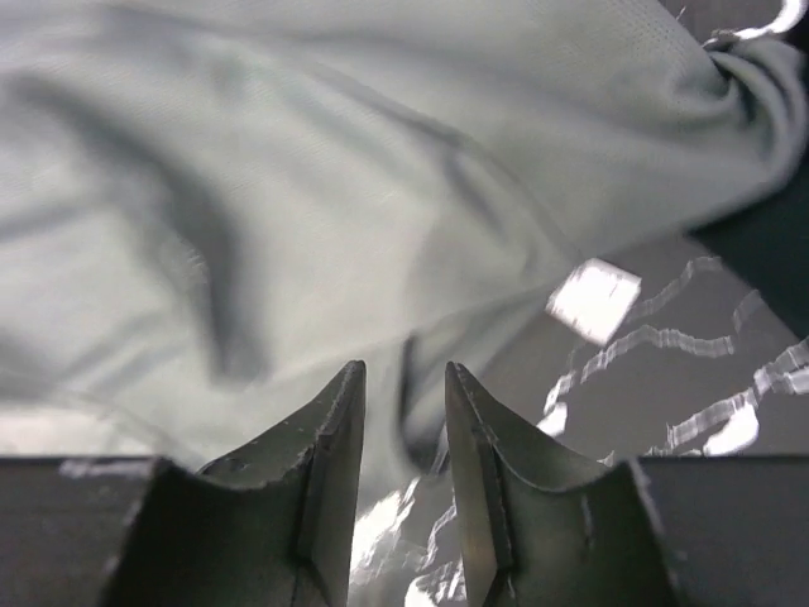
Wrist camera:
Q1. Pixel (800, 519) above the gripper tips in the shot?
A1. No.

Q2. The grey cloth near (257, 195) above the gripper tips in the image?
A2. Yes.

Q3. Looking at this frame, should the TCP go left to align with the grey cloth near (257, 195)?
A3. yes

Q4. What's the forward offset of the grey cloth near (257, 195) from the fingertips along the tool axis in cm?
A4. 7.9 centimetres more.

